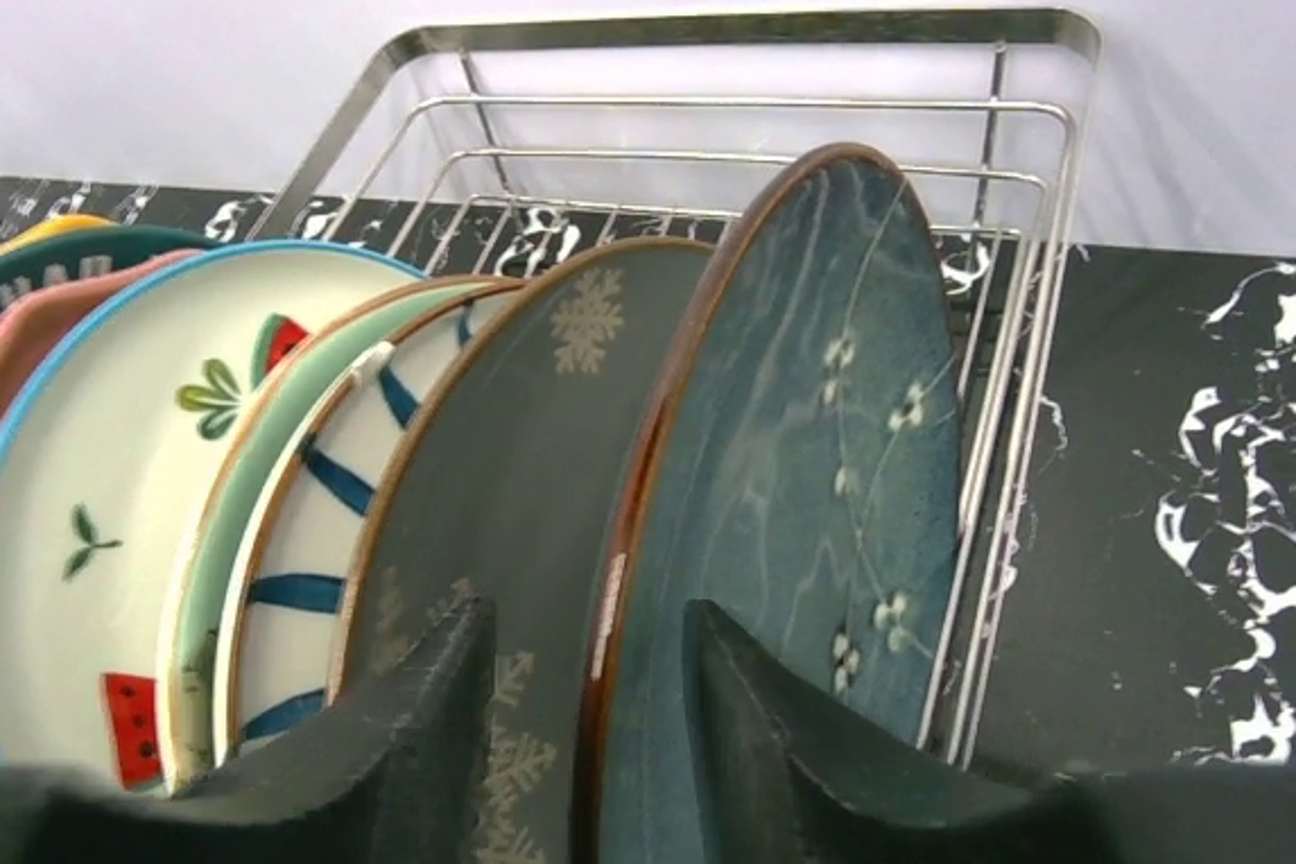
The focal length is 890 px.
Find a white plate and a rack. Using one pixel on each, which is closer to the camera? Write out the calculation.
White plate: pixel (283, 595), depth: about 18.4 cm
Rack: pixel (650, 123), depth: about 41.0 cm
Comparison: 18.4 < 41.0
Closer: white plate
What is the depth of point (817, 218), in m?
0.171
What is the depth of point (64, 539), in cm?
21.9
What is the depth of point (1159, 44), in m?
0.303
